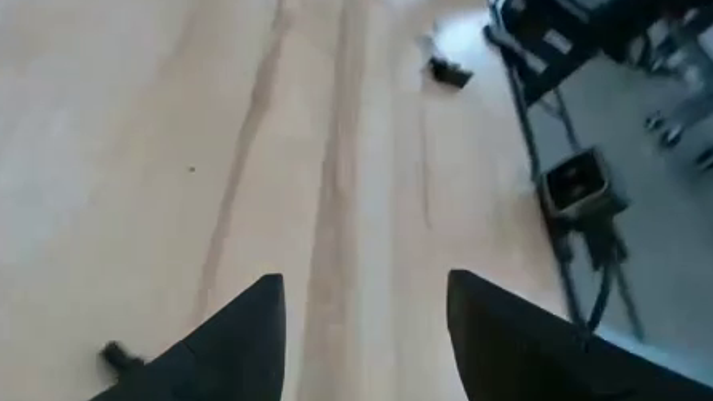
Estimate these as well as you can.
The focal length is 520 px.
> Give me the depth of the surface at (x=542, y=289).
I'd say 33.7 centimeters.
> From this vantage point, how far off is the small black clip at (x=448, y=71)?
It's 41.2 centimeters away.
> Can you measure the surface at (x=656, y=280) to the small black clip at (x=448, y=71)?
I'd say 252.0 centimeters.
